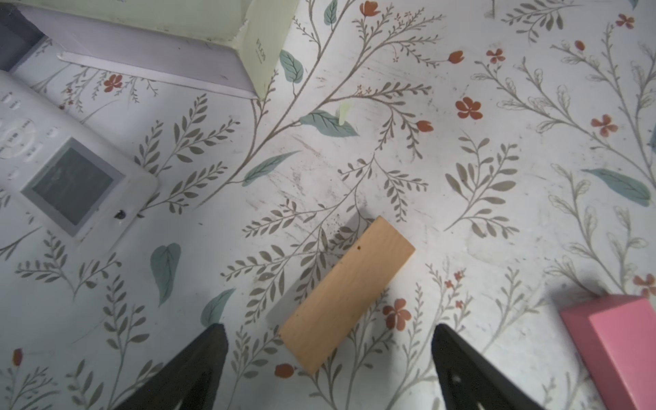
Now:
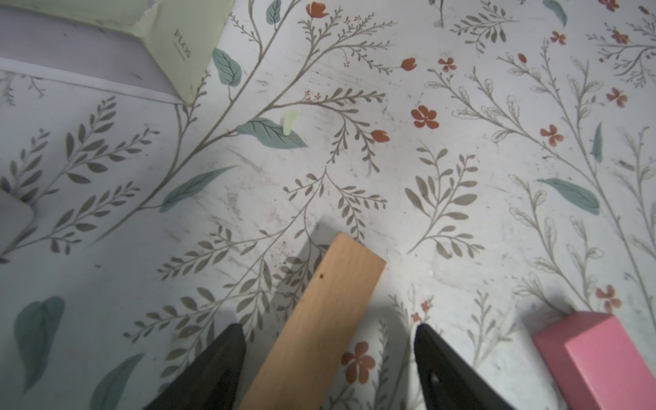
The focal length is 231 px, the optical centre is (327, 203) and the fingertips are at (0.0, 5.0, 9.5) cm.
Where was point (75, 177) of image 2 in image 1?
[182, 157]
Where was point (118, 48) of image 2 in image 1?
[216, 57]
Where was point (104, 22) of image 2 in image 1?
[212, 39]
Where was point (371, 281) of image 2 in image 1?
[400, 258]
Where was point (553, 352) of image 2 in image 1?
[579, 327]
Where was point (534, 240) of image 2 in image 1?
[571, 226]
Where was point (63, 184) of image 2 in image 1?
[174, 162]
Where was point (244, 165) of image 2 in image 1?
[306, 150]
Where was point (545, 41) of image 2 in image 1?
[609, 25]
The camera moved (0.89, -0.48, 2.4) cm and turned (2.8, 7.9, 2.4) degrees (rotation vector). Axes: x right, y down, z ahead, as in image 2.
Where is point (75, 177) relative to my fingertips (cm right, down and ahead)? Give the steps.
Same point in image 1: (182, 157)
Lens distortion: small
Corrected for the turn = (182, 157) rotated by (-2.8, -7.9, -2.4) degrees = (133, 172)
Parallax in x = 133 - 75 = 58 px
Pixels from centre = 133 - 327 = -194 px
Depth = (focal length * move right - pixels from centre * move ahead) / parallax = (231 * 0.89 - (-194) * 2.4) / 58 = (205.59 - (-465.6)) / 58 = 671.19 / 58 = 11.6 cm
Right of the camera = (x - centre x) * depth / focal length = (75 - 327) * 11.6 / 231 = -12.7 cm
Down from the camera = (y - centre y) * depth / focal length = (177 - 203) * 11.6 / 231 = -1.3 cm
From the fingertips = (right, down, depth) - fingertips = (-12.7, -1.3, 11.6) - (0.0, 5.0, 9.5) = (-12.7, -6.3, 2.1) cm
Between the fingers? no
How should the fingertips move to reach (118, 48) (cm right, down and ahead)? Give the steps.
Same point in image 1: (216, 57)
Lens distortion: small
Corrected for the turn = (216, 57) rotated by (-2.8, -7.9, -2.4) degrees = (172, 67)
Parallax in x = 172 - 118 = 54 px
Pixels from centre = 172 - 327 = -155 px
Depth = (focal length * move right - pixels from centre * move ahead) / parallax = (231 * 0.89 - (-155) * 2.4) / 54 = (205.59 - (-372)) / 54 = 577.59 / 54 = 10.7 cm
Right of the camera: about -9.7 cm
Down from the camera: about -6.8 cm
From the fingertips = (right, down, depth) - fingertips = (-9.7, -6.8, 10.7) - (0.0, 5.0, 9.5) = (-9.7, -11.8, 1.2) cm
Between the fingers? no
